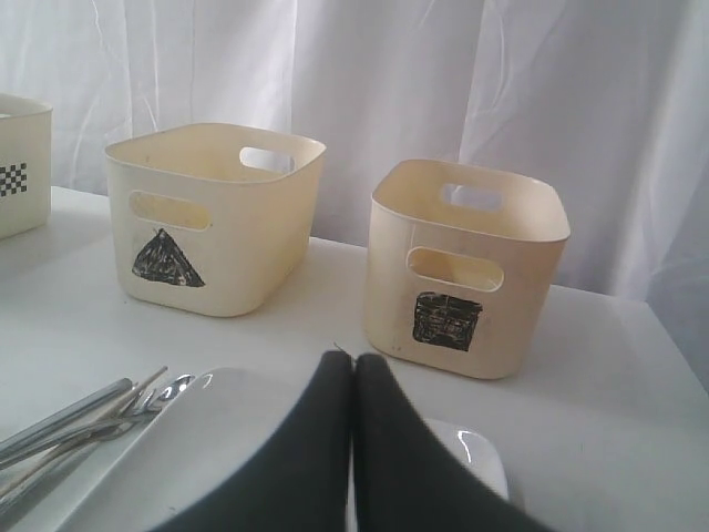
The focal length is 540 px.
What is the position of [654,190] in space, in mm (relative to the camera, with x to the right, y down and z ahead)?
(403, -70, 740)

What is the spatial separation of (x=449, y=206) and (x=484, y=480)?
1.246 feet

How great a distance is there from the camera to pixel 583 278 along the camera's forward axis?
80.7 cm

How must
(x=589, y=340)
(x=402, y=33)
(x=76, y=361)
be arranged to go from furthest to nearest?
(x=402, y=33) > (x=589, y=340) > (x=76, y=361)

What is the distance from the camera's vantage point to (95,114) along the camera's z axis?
2.853ft

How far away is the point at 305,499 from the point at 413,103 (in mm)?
736

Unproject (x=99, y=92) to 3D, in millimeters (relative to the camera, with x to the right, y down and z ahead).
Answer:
(-395, -232, 855)

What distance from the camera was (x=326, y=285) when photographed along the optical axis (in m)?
0.644

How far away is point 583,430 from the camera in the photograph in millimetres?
447

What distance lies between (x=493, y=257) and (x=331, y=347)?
7.04 inches

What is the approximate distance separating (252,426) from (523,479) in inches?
7.77

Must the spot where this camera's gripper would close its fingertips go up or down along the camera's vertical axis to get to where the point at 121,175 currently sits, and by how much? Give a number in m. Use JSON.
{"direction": "up", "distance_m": 0.091}

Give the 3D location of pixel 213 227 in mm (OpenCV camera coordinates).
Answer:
(-127, -13, 496)

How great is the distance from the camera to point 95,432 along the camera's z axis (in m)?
0.379

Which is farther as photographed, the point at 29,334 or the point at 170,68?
the point at 170,68

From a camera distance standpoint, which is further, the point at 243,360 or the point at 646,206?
the point at 646,206

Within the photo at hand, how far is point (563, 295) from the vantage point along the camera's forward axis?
0.690m

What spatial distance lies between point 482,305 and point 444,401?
8.7cm

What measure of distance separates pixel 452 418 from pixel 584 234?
449 millimetres

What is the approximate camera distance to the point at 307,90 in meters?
0.783

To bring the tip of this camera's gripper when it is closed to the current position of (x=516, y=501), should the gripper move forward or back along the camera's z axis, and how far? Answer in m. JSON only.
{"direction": "forward", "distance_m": 0.248}

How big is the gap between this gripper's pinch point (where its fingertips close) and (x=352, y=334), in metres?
0.431

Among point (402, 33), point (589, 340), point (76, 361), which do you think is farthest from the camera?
point (402, 33)

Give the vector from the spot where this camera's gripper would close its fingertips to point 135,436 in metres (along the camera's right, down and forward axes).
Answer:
(-0.152, 0.104, 0.265)

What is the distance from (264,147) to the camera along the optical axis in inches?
28.10

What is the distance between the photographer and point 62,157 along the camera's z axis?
90.6cm

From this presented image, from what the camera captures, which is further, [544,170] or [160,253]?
[544,170]
